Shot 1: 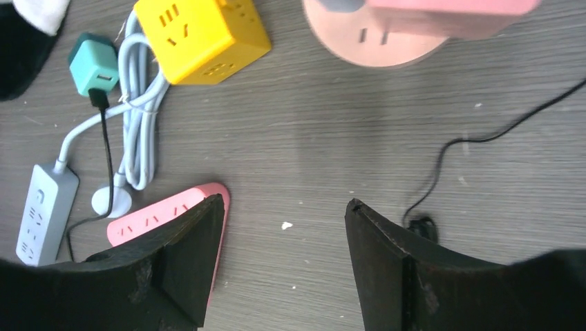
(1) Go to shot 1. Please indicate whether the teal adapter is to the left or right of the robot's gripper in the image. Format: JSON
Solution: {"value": "left"}
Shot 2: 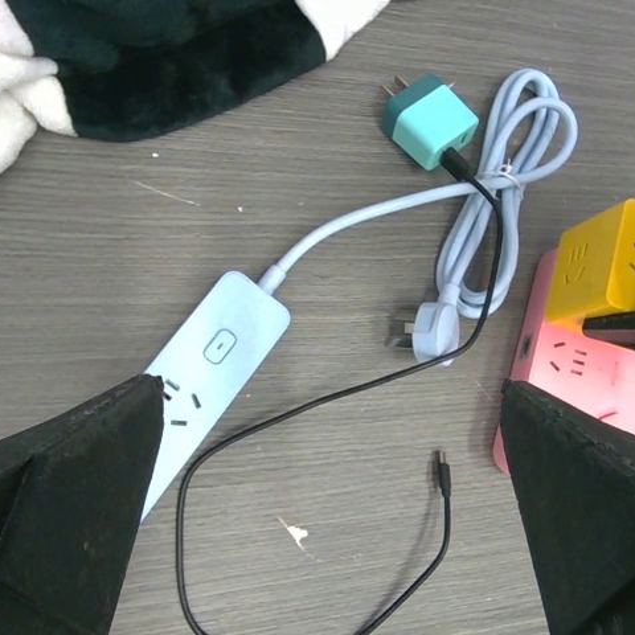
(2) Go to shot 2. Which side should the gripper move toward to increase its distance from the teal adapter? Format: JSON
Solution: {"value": "left"}
